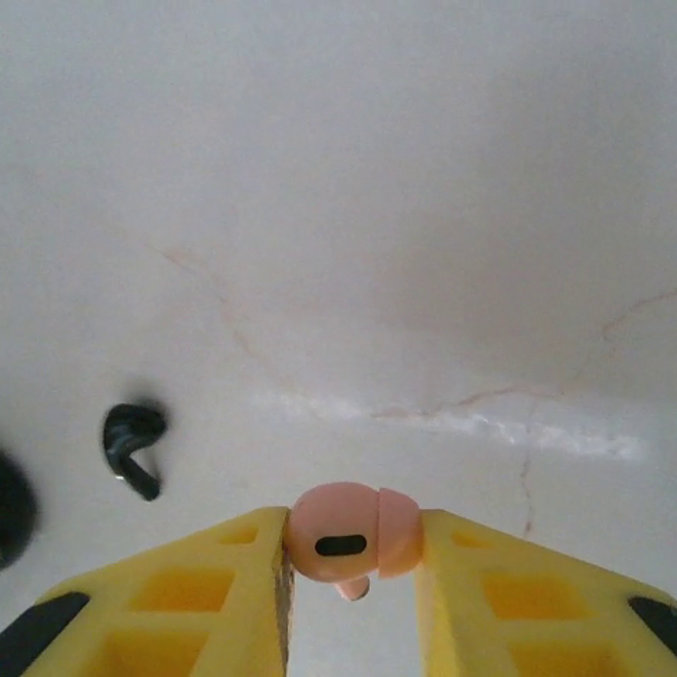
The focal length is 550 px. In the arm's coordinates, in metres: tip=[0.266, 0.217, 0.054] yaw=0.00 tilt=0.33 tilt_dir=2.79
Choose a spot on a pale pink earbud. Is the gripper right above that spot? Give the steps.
Pale pink earbud: pixel (339, 529)
Spot straight below the gripper: (356, 537)
Error right in the picture ~ 0.002 m
Error up in the picture ~ 0.012 m
Picture right, in the arm's axes = (cos(yaw), sin(yaw)) = (cos(0.00), sin(0.00)) = (1.000, 0.000)
Picture up, in the arm's axes = (-sin(yaw), cos(yaw)) = (0.000, 1.000)
Move = error right * picture right + error up * picture up = 0.002 * (1.000, 0.000) + 0.012 * (0.000, 1.000) = (0.002, 0.012) m
New position = tip + move = (0.266, 0.217) + (0.002, 0.012) = (0.268, 0.229) m
Distance to move = sqrt(0.002**2 + 0.012**2) = 0.012 m
Lined up (within 0.02 m)? 0.012 < 0.02, so yes
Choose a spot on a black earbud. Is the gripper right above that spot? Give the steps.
Black earbud: pixel (133, 444)
Spot straight below the gripper: (356, 537)
Error right in the picture ~ -0.073 m
Error up in the picture ~ -0.014 m, ignoring height (the point only appears above the landing spot because of the viewpoint)
Picture right, in the arm's axes = (cos(yaw), sin(yaw)) = (cos(0.00), sin(0.00)) = (1.000, 0.000)
Picture up, in the arm's axes = (-sin(yaw), cos(yaw)) = (0.000, 1.000)
Move = error right * picture right + error up * picture up = -0.073 * (1.000, 0.000) + (-0.014) * (0.000, 1.000) = (-0.073, -0.014) m
New position = tip + move = (0.266, 0.217) + (-0.073, -0.014) = (0.193, 0.203) m
Distance to move = sqrt((-0.073)**2 + (-0.014)**2) = 0.074 m
Lined up (within 0.02 m)? 0.074 >= 0.02, so no
